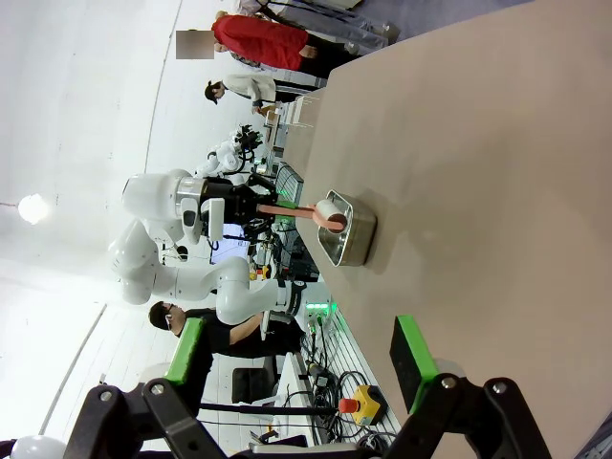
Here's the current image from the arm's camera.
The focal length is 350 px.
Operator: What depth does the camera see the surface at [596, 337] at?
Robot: ~8.2 in
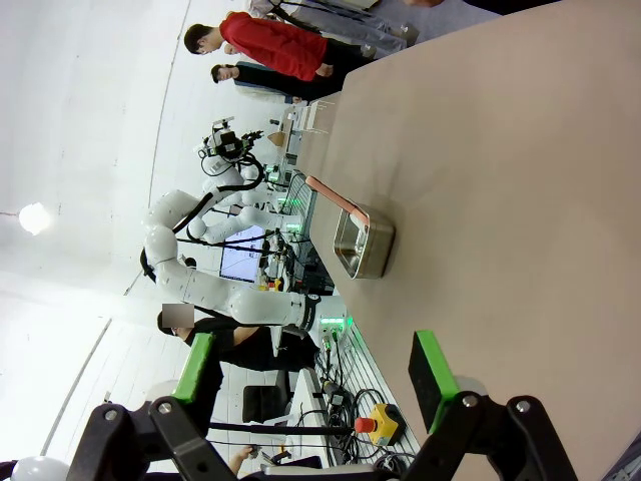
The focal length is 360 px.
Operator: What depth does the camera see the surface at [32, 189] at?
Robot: ~126.7 in
